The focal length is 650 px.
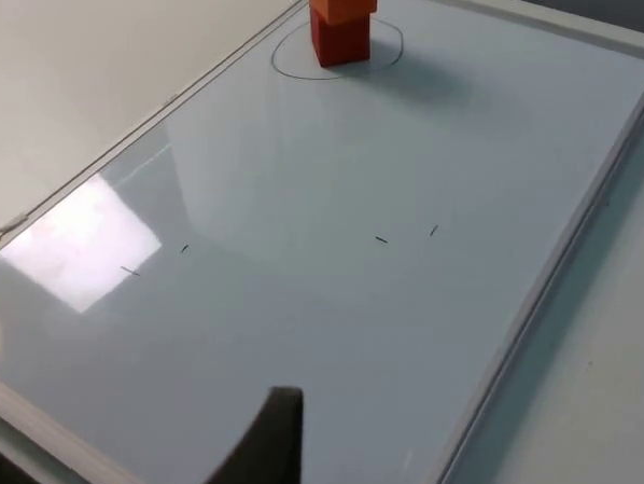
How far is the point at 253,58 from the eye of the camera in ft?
2.23

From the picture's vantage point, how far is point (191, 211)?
1.749ft

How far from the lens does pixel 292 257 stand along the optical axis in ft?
1.62

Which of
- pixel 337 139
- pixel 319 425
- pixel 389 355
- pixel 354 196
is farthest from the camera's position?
pixel 337 139

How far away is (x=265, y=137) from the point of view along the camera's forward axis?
1.943 feet

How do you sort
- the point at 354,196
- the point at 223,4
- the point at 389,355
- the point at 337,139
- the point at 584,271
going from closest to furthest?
the point at 389,355
the point at 584,271
the point at 354,196
the point at 337,139
the point at 223,4

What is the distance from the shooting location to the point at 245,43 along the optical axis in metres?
0.70

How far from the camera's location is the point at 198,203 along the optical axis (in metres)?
0.54

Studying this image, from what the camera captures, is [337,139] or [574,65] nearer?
[337,139]

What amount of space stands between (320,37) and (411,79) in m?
0.10

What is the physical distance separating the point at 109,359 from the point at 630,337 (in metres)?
0.35

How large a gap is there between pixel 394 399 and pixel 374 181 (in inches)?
7.92

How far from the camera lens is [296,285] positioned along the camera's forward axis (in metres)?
0.48

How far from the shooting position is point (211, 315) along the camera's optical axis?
462 mm

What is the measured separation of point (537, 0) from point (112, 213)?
1.881 feet

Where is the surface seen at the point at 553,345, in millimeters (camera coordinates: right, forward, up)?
(154, 437, -69)

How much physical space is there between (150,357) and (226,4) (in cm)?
47.7

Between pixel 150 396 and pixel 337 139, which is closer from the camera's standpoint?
pixel 150 396

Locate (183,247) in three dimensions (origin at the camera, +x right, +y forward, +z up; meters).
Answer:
(-0.107, 0.507, -0.004)

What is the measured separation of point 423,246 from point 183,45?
376mm

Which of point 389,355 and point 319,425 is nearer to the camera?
point 319,425

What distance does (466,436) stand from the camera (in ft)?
1.29

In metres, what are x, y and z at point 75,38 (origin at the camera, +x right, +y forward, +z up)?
(-0.268, 0.731, 0.222)
